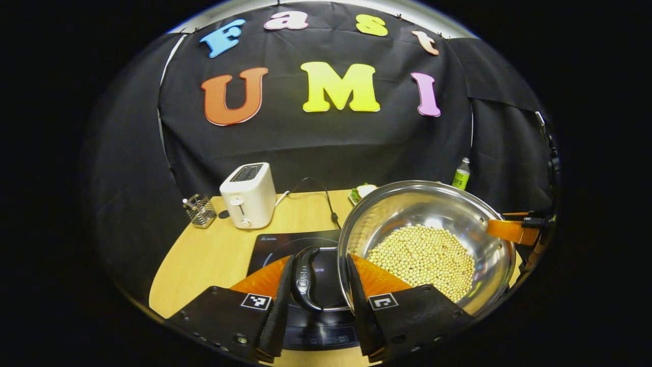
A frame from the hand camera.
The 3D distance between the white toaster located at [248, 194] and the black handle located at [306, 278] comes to 34.5 centimetres.
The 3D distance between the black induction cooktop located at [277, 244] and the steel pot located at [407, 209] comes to 29.3 centimetres.
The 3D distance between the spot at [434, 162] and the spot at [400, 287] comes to 89.1 centimetres.
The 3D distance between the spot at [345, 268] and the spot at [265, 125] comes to 66.9 centimetres.
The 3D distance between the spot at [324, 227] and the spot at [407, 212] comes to 28.4 centimetres.
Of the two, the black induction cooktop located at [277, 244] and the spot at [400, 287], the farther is the black induction cooktop located at [277, 244].
